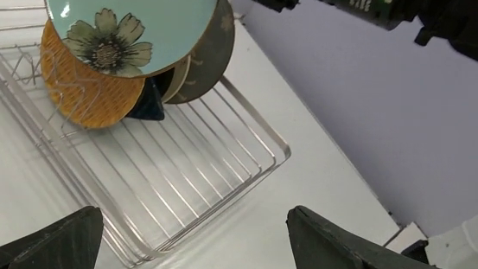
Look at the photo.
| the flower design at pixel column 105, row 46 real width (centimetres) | 8.0 |
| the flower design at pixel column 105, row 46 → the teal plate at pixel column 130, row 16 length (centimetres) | 4.2 |
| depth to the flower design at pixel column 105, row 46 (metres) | 0.372 |
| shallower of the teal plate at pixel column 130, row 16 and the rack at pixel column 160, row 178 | teal plate |
